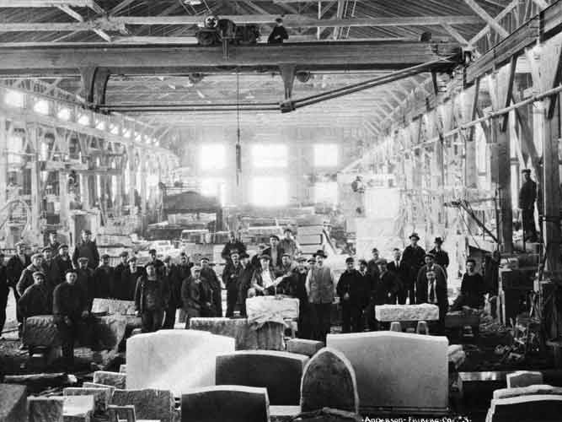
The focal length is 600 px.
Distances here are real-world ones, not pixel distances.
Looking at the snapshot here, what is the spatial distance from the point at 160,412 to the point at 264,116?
31.0 meters

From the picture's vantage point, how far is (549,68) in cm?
930

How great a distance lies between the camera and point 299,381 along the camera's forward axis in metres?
6.26

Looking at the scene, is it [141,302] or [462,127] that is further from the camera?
[462,127]

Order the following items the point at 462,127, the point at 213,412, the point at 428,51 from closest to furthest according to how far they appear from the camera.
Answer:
the point at 213,412 → the point at 428,51 → the point at 462,127

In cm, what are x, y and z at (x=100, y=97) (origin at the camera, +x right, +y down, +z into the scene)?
(-263, -165, 879)

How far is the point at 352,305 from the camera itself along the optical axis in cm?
1074

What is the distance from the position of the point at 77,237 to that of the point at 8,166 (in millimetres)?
3487

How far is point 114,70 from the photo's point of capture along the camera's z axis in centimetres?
876

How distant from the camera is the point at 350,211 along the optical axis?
28.7 metres

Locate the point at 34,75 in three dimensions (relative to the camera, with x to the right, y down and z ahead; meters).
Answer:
(-3.60, -1.98, 8.83)

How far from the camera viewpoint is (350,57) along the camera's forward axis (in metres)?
8.62

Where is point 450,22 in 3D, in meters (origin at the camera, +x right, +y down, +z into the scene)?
(4.18, -4.65, 14.90)

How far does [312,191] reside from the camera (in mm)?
41255

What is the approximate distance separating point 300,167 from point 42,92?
21.6m

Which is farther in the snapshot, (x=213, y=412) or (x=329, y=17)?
(x=329, y=17)

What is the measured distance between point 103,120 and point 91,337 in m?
21.4

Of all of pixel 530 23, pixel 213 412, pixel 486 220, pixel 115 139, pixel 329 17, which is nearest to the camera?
pixel 213 412

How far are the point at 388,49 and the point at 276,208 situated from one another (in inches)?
803

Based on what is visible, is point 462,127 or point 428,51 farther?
point 462,127

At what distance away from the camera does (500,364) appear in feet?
29.7

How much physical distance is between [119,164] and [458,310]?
2069 centimetres

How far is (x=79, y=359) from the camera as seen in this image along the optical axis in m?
10.3
